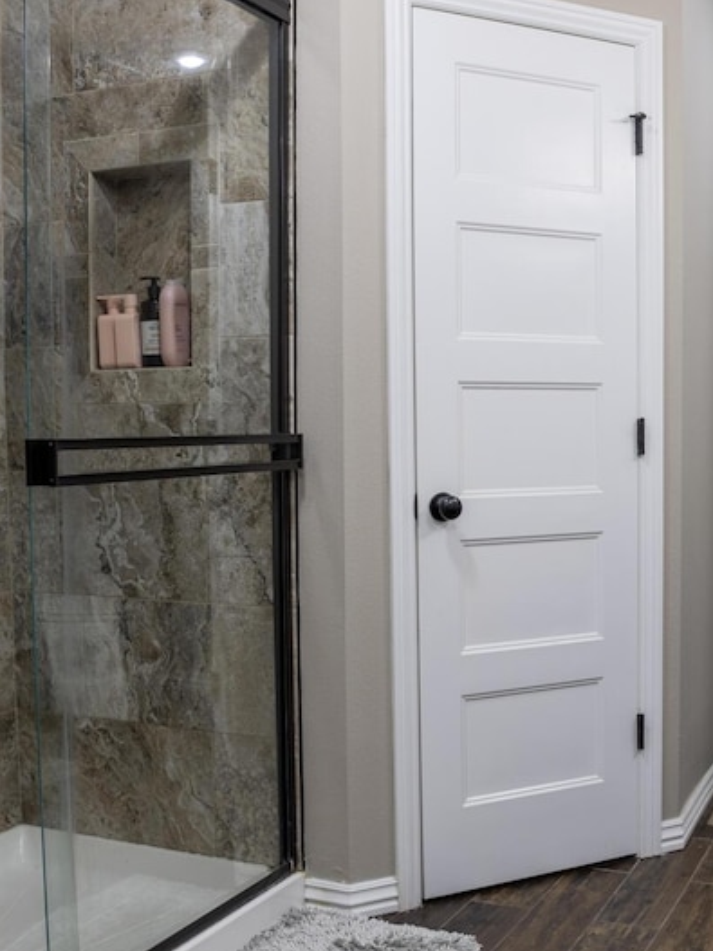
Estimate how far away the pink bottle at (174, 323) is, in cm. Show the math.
Edges: (174, 279), (175, 367)
True size ≈ 18.1 cm
Size in the image = √((175 - 174)² + (367 - 279)²) = 88 px
Focal length ≈ 1210 px
Distance from the camera = focal length × true size / size in the image = 1210 × 18.1 / 88 = 248.9 cm
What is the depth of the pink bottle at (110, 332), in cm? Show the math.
Edges: (109, 295), (113, 370)
True size ≈ 14.3 cm
Size in the image = √((113 - 109)² + (370 - 295)²) = 75 px
Distance from the camera = focal length × true size / size in the image = 1210 × 14.3 / 75 = 230.7 cm
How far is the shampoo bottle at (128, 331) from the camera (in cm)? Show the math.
Edges: (125, 294), (129, 369)
True size ≈ 14.7 cm
Size in the image = √((129 - 125)² + (369 - 294)²) = 75 px
Distance from the camera = focal length × true size / size in the image = 1210 × 14.7 / 75 = 237.2 cm
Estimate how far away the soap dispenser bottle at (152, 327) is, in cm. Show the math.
Edges: (150, 277), (151, 367)
True size ≈ 17.9 cm
Size in the image = √((151 - 150)² + (367 - 277)²) = 90 px
Distance from the camera = focal length × true size / size in the image = 1210 × 17.9 / 90 = 240.7 cm
